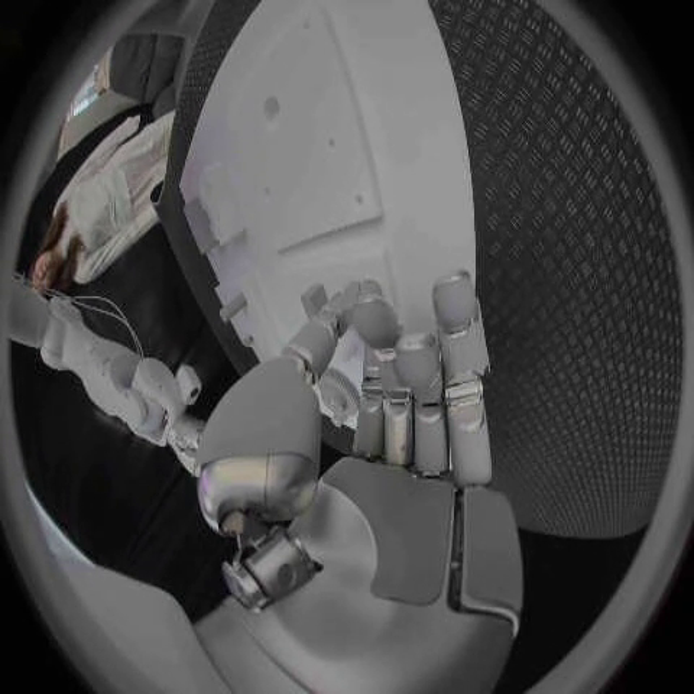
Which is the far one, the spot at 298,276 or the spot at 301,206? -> the spot at 298,276
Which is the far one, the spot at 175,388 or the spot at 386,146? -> the spot at 175,388
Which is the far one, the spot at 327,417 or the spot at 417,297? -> the spot at 327,417
